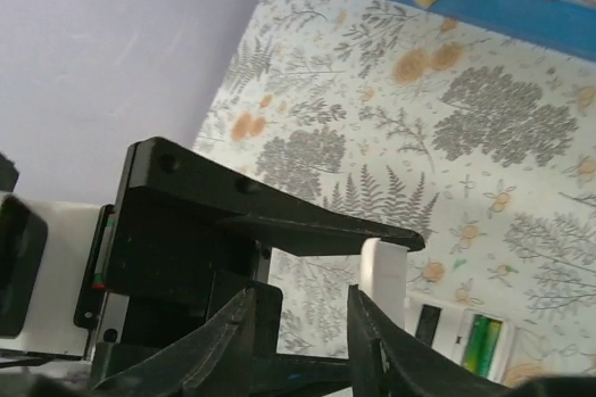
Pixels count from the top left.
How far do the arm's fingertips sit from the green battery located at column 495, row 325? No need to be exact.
about 0.22 m
